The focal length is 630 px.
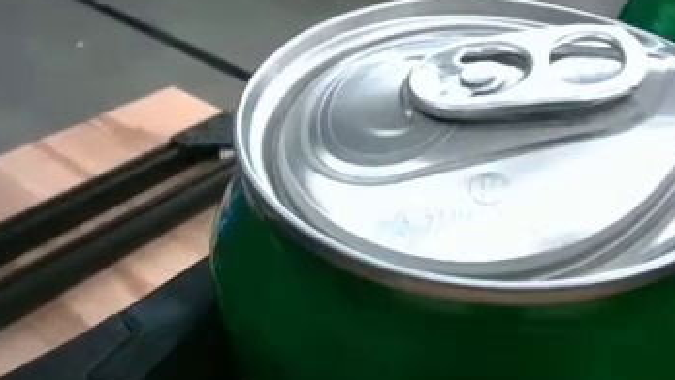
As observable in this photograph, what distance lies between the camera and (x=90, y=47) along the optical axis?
2.684 meters

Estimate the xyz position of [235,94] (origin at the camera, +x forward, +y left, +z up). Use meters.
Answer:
(2.344, 0.360, 0.350)

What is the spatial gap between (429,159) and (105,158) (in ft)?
1.788

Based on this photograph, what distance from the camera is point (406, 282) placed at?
0.185ft

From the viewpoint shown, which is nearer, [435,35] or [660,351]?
[660,351]

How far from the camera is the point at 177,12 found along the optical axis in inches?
117.08

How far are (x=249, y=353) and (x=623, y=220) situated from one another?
0.144ft

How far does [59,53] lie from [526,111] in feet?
9.411

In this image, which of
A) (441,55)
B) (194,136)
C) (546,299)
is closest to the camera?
(546,299)

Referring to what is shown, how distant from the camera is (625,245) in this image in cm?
5.6

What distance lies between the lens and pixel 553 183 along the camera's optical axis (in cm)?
6.1

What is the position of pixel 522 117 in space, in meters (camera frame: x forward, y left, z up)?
(0.067, -0.020, 0.008)

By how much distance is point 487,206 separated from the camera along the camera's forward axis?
0.060 meters

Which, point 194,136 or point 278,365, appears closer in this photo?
point 278,365

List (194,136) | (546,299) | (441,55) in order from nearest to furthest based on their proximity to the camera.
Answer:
1. (546,299)
2. (441,55)
3. (194,136)

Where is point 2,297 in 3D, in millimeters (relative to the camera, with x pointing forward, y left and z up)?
(422, 204, -66)

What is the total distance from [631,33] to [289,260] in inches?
2.05

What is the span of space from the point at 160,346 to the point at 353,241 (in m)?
0.026

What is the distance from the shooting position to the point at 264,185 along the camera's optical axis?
6.6cm

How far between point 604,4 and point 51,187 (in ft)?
9.908

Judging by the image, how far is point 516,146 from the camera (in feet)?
0.213

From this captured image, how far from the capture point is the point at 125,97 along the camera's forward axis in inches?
92.35

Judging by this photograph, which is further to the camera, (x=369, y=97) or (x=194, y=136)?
(x=194, y=136)
